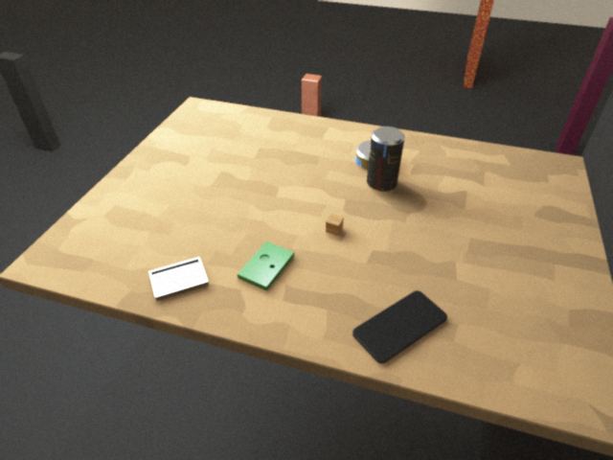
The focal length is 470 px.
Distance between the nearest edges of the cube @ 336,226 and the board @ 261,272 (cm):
9 centimetres
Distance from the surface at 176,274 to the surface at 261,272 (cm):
15 centimetres
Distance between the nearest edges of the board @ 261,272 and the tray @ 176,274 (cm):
5 centimetres
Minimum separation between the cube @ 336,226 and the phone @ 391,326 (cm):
18 centimetres
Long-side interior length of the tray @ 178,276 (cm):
8 centimetres
